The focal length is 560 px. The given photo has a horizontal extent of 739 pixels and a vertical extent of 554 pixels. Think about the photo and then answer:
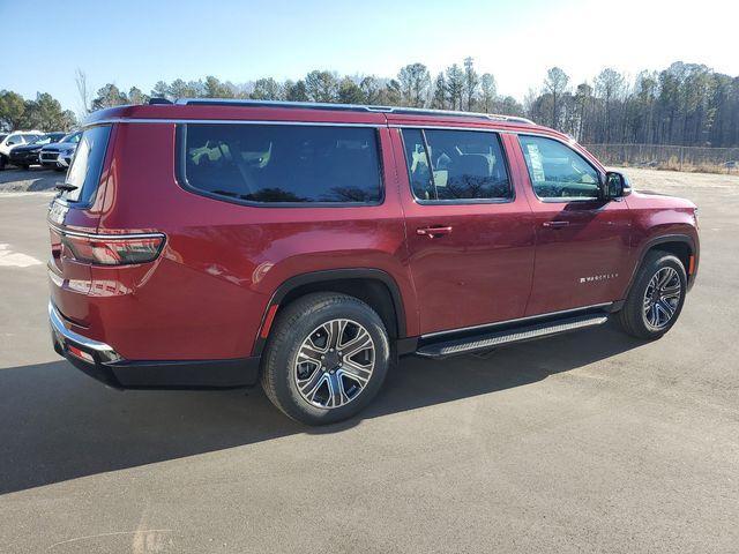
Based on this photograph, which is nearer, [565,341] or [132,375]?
[132,375]

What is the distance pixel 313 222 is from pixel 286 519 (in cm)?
163

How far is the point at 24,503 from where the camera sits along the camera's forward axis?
2809 millimetres

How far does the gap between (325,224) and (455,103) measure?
80002mm

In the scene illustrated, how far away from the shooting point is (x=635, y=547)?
99.4 inches

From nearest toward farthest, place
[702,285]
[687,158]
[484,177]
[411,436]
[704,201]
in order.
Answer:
1. [411,436]
2. [484,177]
3. [702,285]
4. [704,201]
5. [687,158]

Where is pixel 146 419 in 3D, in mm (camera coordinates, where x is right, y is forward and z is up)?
(-1476, 3709, -942)

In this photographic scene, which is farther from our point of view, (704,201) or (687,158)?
(687,158)

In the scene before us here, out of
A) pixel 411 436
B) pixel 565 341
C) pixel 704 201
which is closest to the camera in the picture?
pixel 411 436

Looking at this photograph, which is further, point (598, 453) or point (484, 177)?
point (484, 177)

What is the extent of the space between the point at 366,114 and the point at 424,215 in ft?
2.52

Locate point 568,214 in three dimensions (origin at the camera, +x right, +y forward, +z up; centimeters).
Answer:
(158, 445, 50)

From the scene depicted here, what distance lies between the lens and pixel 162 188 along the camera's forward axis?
3.00 meters

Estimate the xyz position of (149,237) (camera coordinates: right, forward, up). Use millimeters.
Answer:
(-1145, 2922, 207)

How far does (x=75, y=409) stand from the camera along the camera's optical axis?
3844 millimetres

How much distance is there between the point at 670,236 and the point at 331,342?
3483 millimetres

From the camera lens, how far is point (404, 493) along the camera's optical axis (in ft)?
9.59

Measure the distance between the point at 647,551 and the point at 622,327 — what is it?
3.13 meters

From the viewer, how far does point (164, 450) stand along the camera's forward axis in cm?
333

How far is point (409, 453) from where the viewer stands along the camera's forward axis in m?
3.32

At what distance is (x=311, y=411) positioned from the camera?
11.7 ft

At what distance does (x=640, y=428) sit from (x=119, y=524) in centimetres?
308

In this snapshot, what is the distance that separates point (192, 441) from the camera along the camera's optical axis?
136 inches
